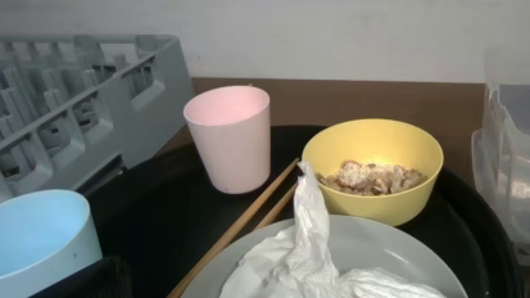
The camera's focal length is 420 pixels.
<question>Relative to the photo, should the yellow bowl @ <368, 140> be pushed down or up so it arrives at the light-blue cup @ <26, 243>?
[a] up [b] down</question>
<answer>b</answer>
<question>If the robot picked up the pale grey plate @ <368, 244>, which way would it have to carry it in the image to reach the yellow bowl @ <368, 140>, down or up?
[a] up [b] down</question>
<answer>a</answer>
<question>Which side of the frame must the pale grey plate @ <368, 244> be shifted toward so it is in line with the gripper?
[a] left [b] right</question>
<answer>a</answer>
